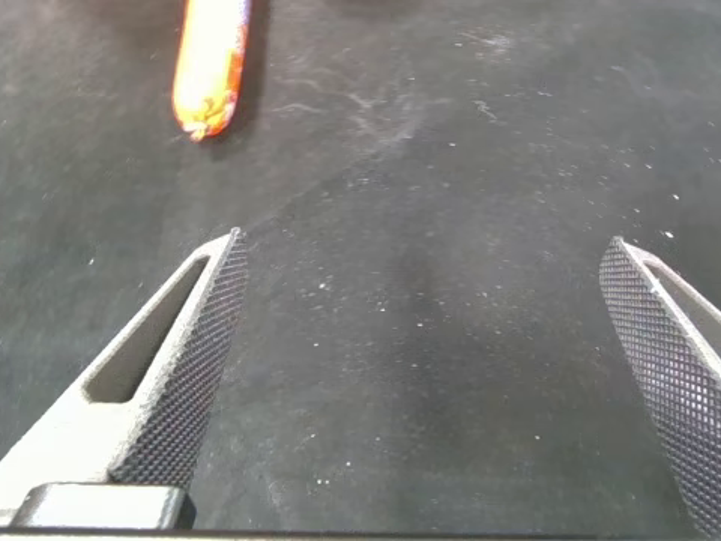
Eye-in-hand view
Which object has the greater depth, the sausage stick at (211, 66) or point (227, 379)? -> The more distant is the sausage stick at (211, 66).
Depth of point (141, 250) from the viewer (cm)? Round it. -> Around 23 centimeters.
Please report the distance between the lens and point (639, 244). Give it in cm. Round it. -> Point (639, 244) sits about 21 centimeters away.
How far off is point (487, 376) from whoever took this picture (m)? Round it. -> It's roughly 0.20 meters from the lens.
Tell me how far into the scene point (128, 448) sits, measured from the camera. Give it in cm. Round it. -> It's about 8 centimeters away.
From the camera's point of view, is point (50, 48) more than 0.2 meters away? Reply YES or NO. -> YES
